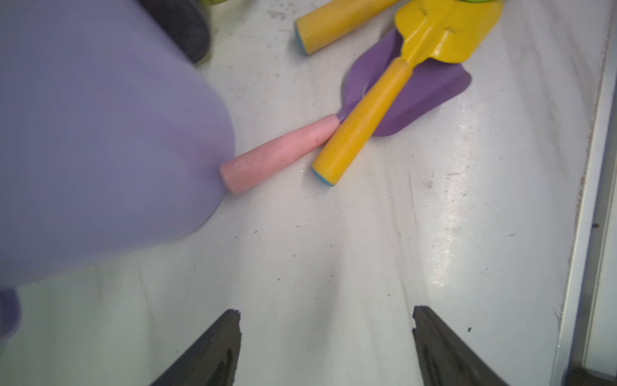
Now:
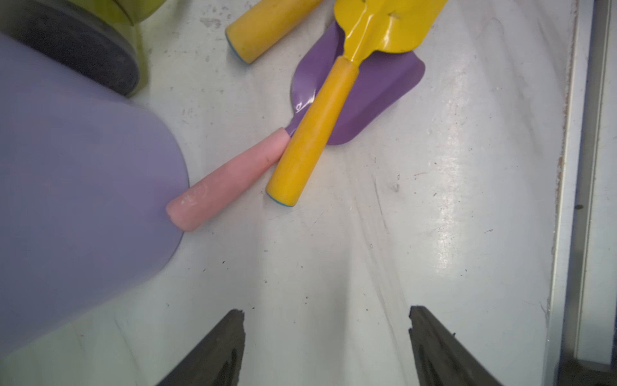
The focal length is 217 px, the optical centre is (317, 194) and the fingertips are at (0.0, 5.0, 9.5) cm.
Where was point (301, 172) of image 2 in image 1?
[348, 154]
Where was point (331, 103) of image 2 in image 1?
[384, 96]
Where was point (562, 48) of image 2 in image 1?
[591, 82]
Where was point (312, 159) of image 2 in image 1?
[359, 143]
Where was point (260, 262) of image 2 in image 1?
[291, 236]
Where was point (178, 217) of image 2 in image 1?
[230, 178]
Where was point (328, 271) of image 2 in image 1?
[355, 253]
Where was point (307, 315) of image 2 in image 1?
[330, 293]
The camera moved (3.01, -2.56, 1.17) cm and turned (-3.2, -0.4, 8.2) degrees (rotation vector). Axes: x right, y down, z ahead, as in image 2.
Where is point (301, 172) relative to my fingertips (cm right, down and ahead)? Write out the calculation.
Match in image 1: (348, 154)
Lens distortion: small
Without the rotation = (348, 154) rotated by (3.2, 0.4, -8.2) degrees = (343, 137)
Disparity in x = 343 - 301 = 42 px
Pixels from centre = 343 - 317 = 26 px
Depth = (focal length · move right - pixels from centre · move ahead) / disparity = (217 · 3.01 - 26 · 1.17) / 42 = (653.17 - 30.42) / 42 = 622.75 / 42 = 14.8 cm
Right of the camera = (x - centre x) · depth / focal length = (301 - 317) · 14.8 / 217 = -1.1 cm
Down from the camera = (y - centre y) · depth / focal length = (172 - 194) · 14.8 / 217 = -1.5 cm
From the fingertips = (right, down, depth) - fingertips = (-1.1, -1.5, 14.8) - (0.0, 5.0, 9.5) = (-1.1, -6.5, 5.3) cm
Between the fingers? no
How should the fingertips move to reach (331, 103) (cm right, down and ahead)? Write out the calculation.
Match in image 1: (384, 96)
Lens distortion: small
Without the rotation = (384, 96) rotated by (3.2, 0.4, -8.2) degrees = (372, 72)
Disparity in x = 372 - 331 = 41 px
Pixels from centre = 372 - 317 = 55 px
Depth = (focal length · move right - pixels from centre · move ahead) / disparity = (217 · 3.01 - 55 · 1.17) / 41 = (653.17 - 64.35) / 41 = 588.82 / 41 = 14.4 cm
Right of the camera ≈ 0.9 cm
Down from the camera ≈ -5.6 cm
From the fingertips = (right, down, depth) - fingertips = (0.9, -5.6, 14.4) - (0.0, 5.0, 9.5) = (0.9, -10.6, 4.9) cm
Between the fingers? no
